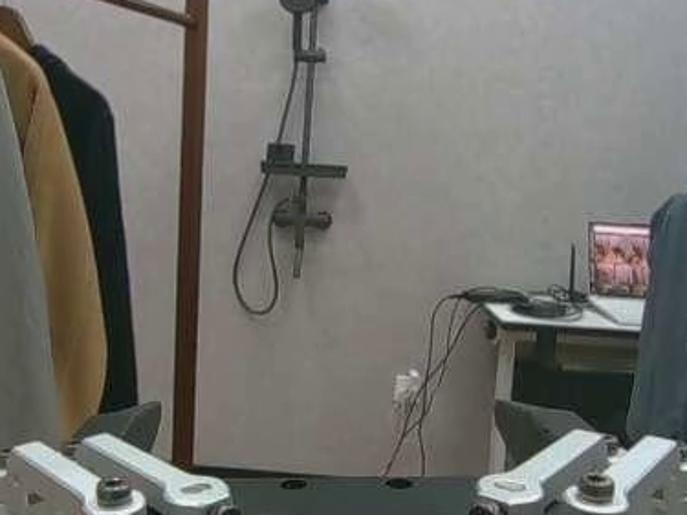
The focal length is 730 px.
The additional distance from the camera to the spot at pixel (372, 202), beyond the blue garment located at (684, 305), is 102 cm.
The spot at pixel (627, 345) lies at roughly 198 cm from the camera.
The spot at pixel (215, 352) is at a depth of 249 cm.
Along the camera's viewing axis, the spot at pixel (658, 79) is 240 cm out.
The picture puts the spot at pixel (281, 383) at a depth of 250 cm.
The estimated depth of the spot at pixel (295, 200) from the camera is 239 cm.
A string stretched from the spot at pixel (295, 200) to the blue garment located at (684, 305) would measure 129 cm.
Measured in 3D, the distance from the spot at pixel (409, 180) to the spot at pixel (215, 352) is 89 cm.
